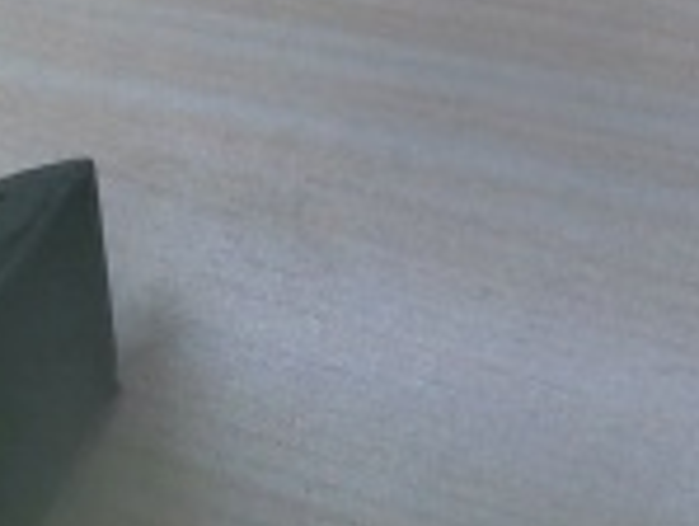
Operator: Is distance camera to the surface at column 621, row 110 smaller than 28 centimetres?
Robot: yes
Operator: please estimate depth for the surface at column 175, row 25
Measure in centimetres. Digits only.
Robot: 12.1
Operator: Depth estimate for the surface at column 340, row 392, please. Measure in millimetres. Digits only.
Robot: 103
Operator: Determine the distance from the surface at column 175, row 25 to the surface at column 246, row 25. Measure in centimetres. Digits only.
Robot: 0.8
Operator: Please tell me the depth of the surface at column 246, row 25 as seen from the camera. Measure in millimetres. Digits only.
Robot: 121
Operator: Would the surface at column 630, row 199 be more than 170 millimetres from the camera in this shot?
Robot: no
